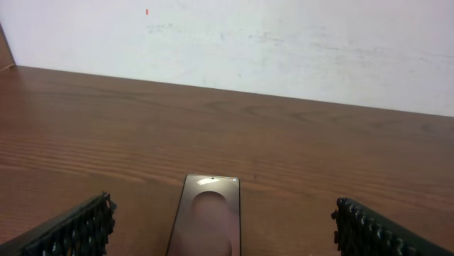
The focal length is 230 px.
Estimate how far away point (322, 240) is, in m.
0.271
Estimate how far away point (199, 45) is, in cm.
55.2
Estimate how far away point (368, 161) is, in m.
0.417
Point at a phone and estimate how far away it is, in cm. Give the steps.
Position in the image: (206, 235)
Edges: (176, 215), (240, 215)
Apparent size = 240 - 176 = 64 px
Physical size: about 7.6 cm
Distance from the camera = focal length * physical size / apparent size = 230 * 7.6 / 64 = 27.3 cm
